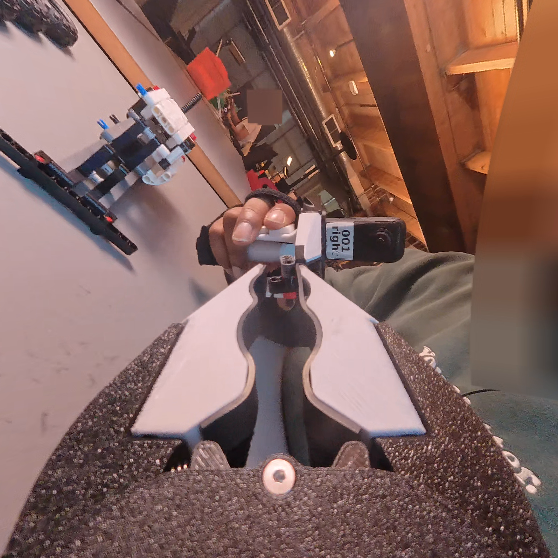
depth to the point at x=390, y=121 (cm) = 402
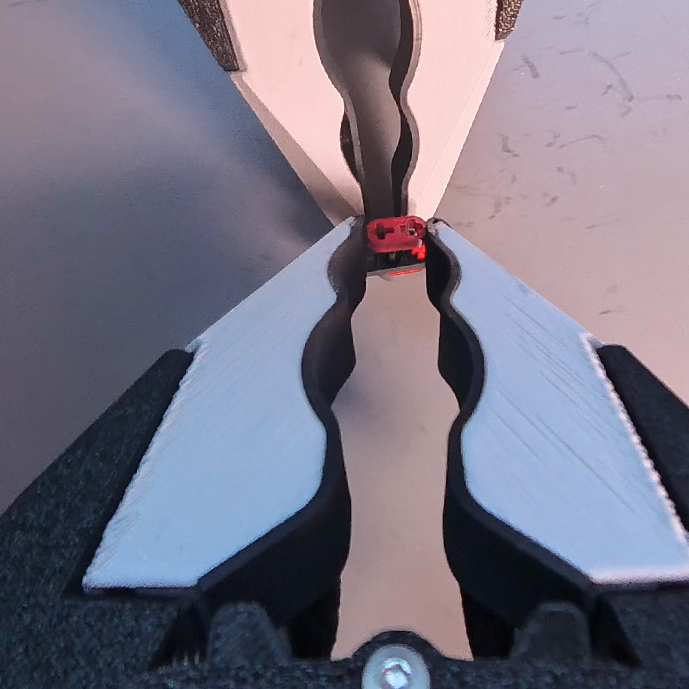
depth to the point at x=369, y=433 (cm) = 18
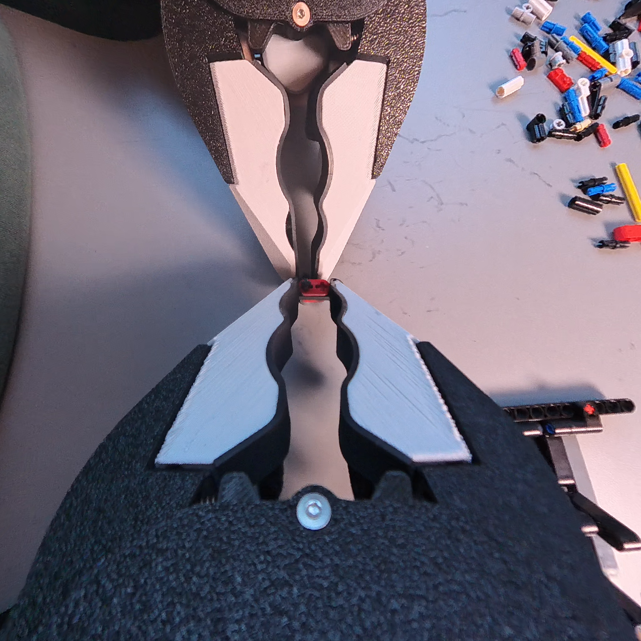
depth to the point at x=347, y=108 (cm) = 12
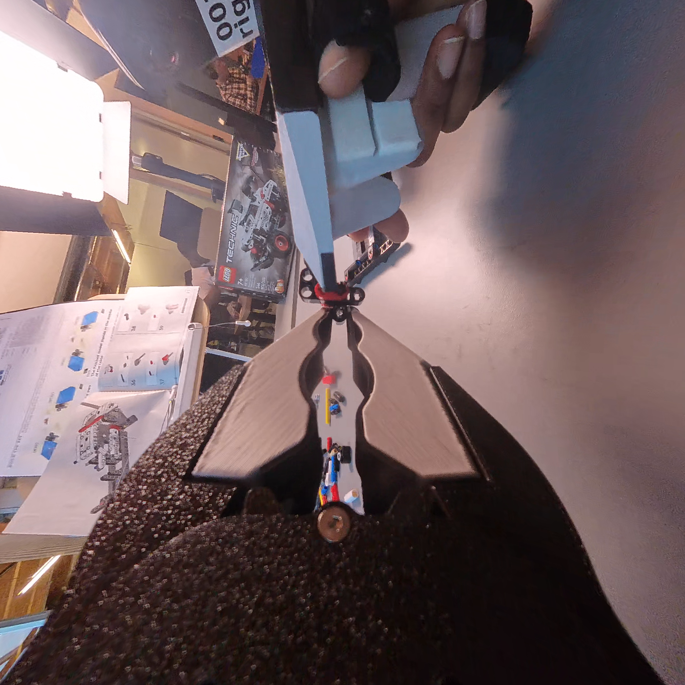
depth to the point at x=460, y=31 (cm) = 12
